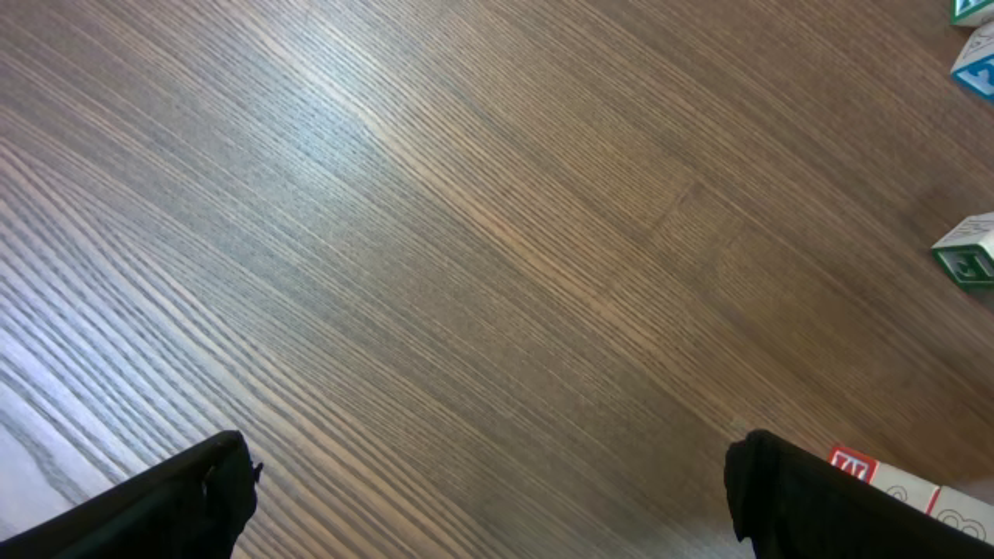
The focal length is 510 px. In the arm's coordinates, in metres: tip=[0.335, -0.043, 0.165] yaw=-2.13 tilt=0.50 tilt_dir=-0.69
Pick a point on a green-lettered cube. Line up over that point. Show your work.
Green-lettered cube: at (965, 249)
Where the gripper would land: (474, 355)
Offset right in the picture ≈ 0.265 m
Offset up in the picture ≈ 0.061 m
Picture right, in the arm's axes = (cos(yaw), sin(yaw)) = (cos(-2.13), sin(-2.13)) = (-0.531, -0.848)
Picture up, in the arm's axes = (-sin(yaw), cos(yaw)) = (0.848, -0.531)
Move = offset right × picture right + offset up × picture up = 0.265 × (-0.531, -0.848) + 0.061 × (0.848, -0.531) = (-0.089, -0.257) m
Goal = tip + move = (0.335, -0.043) + (-0.089, -0.257) = (0.246, -0.300) m
Distance to move = √((-0.089)² + (-0.257)²) = 0.272 m
Lined up before the move (within 0.02 m)? 0.272 ≥ 0.02, so no
